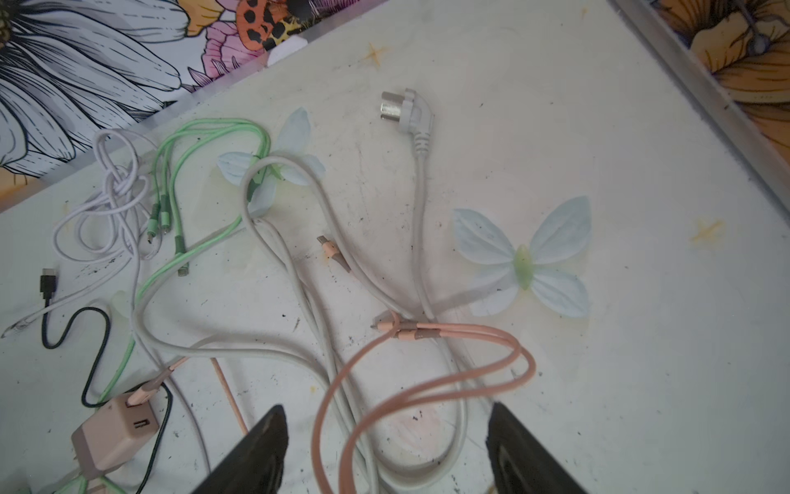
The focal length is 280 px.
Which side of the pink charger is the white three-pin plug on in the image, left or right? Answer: right
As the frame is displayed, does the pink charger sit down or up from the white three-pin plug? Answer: down
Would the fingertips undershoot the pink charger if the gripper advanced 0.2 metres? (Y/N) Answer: N
